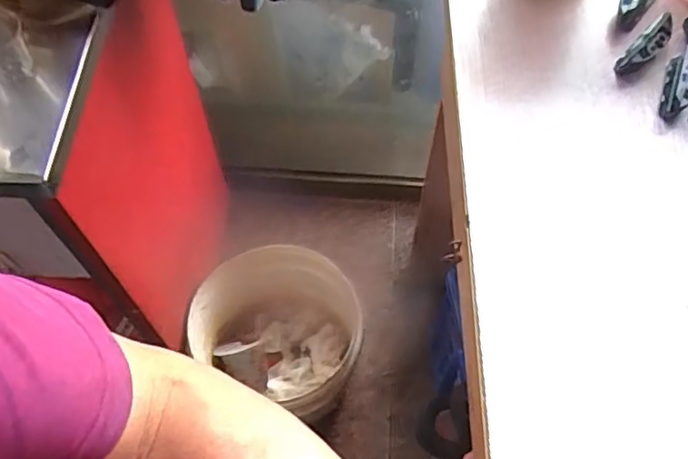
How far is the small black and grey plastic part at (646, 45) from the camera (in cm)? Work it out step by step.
Endpoints: (672, 19), (616, 76)
Actual size ≈ 6.5 cm
Apparent size = √((672 − 616)² + (76 − 19)²) = 80 px
Focal length ≈ 610 px
Distance = focal length × actual size ÷ apparent size = 610 × 6.5 ÷ 80 = 49.6 cm
